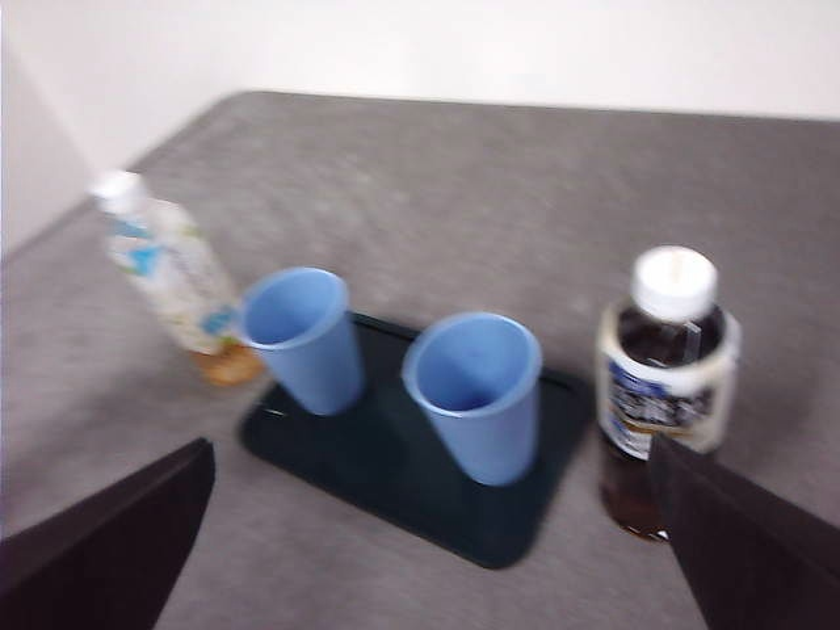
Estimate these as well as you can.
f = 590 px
In this wrist camera shot, should the dark bottle @ [663, 395] be moved to the right or to the left to line up with the gripper?

left

To be at the tray @ [395, 474], must the dark bottle @ [663, 395] go farther from the camera or closer to it?

farther

Is the tray @ [395, 474] to the left or right of the dark bottle @ [663, 395] in the image?

left

